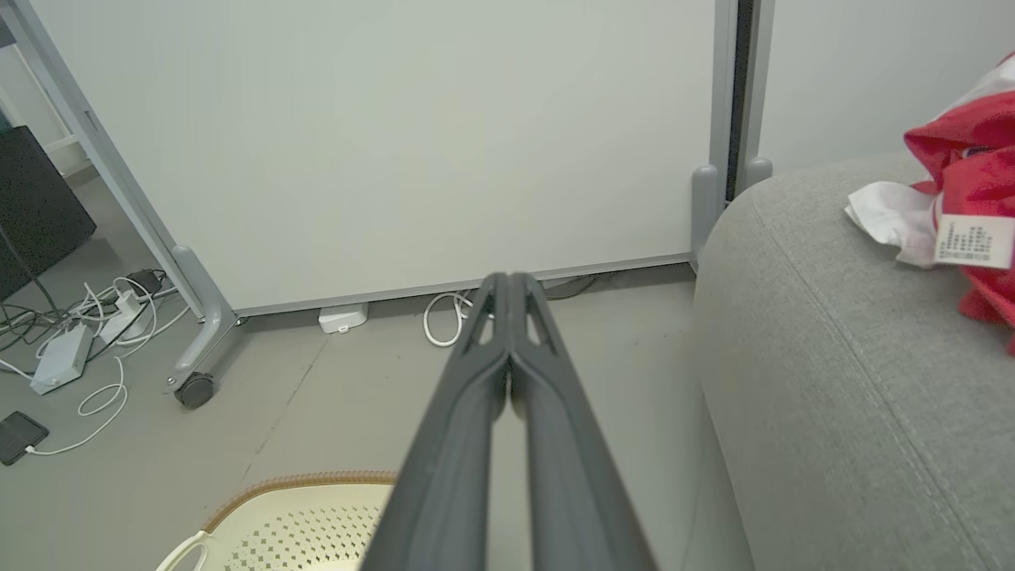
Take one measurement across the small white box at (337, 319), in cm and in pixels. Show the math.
True size ≈ 9.5 cm
Endpoints: (319, 322), (366, 316)
Size in pixels = √((366 − 319)² + (322 − 316)²) = 47 px
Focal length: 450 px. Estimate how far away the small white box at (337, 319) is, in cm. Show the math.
Depth = focal length × true size / size in pixels = 450 × 9.5 / 47 = 91.0 cm
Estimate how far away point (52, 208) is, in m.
1.679
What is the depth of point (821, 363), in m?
0.267
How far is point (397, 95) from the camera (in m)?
0.658
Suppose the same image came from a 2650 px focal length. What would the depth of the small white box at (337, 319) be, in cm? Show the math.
Depth = focal length × true size / size in pixels = 2650 × 9.5 / 47 = 535.6 cm
